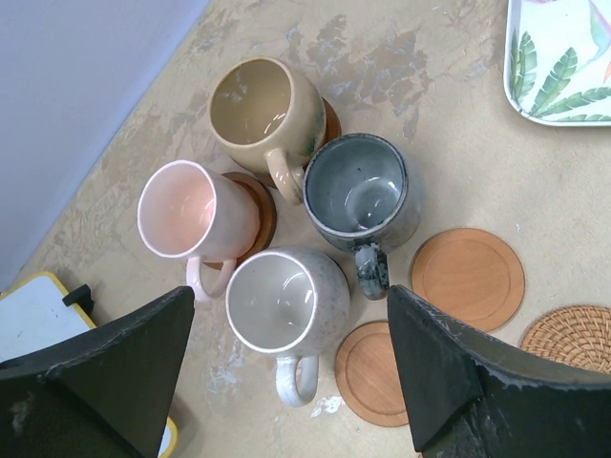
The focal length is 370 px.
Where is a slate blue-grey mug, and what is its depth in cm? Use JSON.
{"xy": [361, 186], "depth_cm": 35.1}
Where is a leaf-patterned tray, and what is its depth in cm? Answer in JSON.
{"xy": [558, 38], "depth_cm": 31.8}
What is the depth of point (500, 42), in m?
0.341
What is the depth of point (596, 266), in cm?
28.7
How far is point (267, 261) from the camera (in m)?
0.306
